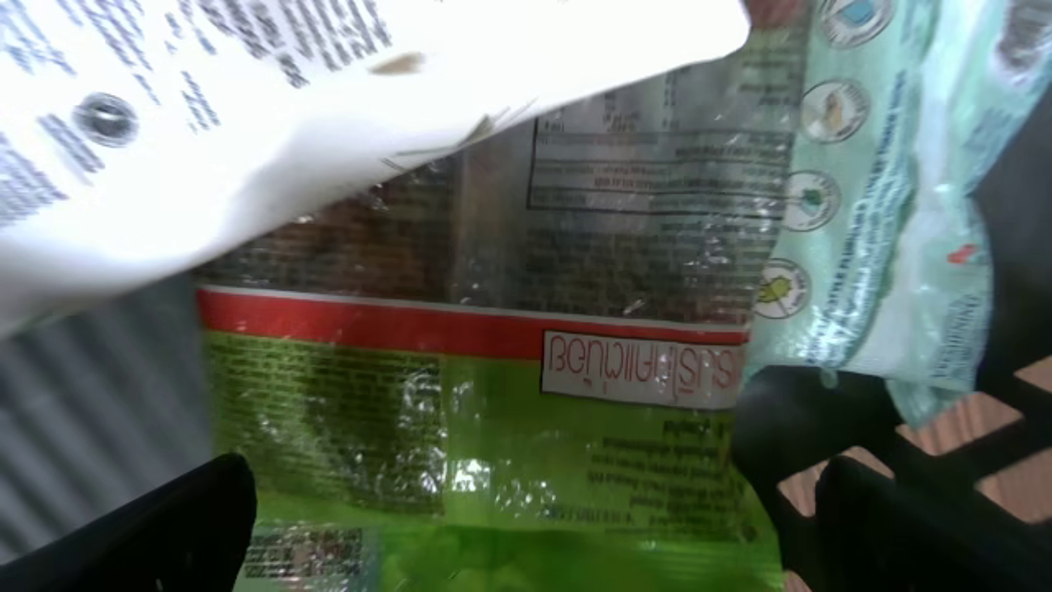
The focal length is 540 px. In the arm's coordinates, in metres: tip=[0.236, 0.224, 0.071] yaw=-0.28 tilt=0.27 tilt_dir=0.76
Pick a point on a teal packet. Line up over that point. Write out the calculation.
Teal packet: at (926, 83)
Spot straight below the gripper: (513, 446)
Error right in the image ≈ 0.082 m
Error up in the image ≈ 0.073 m
Image right, in the arm's axes = (cos(yaw), sin(yaw)) = (cos(-0.28), sin(-0.28)) = (0.961, -0.276)
Image up, in the arm's axes = (-sin(yaw), cos(yaw)) = (0.276, 0.961)
Move = error right · image right + error up · image up = 0.082 · (0.961, -0.276) + 0.073 · (0.276, 0.961) = (0.099, 0.048) m
Target = tip + move = (0.236, 0.224) + (0.099, 0.048) = (0.335, 0.272) m
Distance to move = √(0.099² + 0.048²) = 0.110 m
Lined up before the move (within 0.02 m)? 0.110 ≥ 0.02, so no
